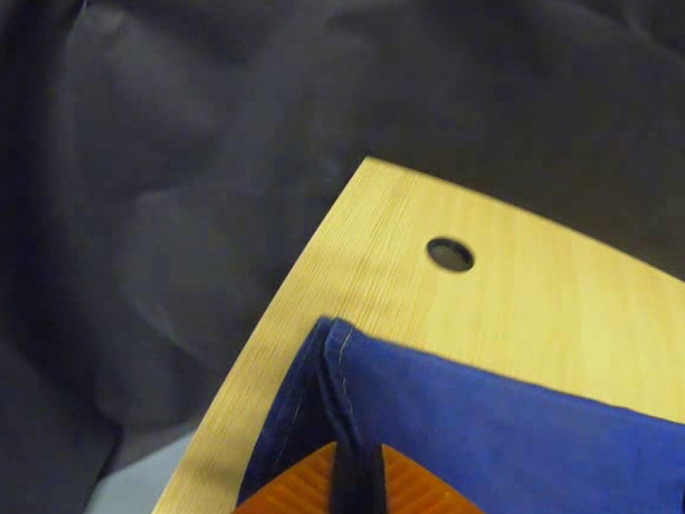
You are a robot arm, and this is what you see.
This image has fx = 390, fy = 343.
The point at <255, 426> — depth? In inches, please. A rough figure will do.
That's 6 inches.
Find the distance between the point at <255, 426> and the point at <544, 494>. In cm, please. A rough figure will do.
approx 15 centimetres
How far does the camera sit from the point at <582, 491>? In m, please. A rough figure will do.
It's about 0.14 metres away.
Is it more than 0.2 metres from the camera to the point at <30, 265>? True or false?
True
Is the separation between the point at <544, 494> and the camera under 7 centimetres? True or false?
False
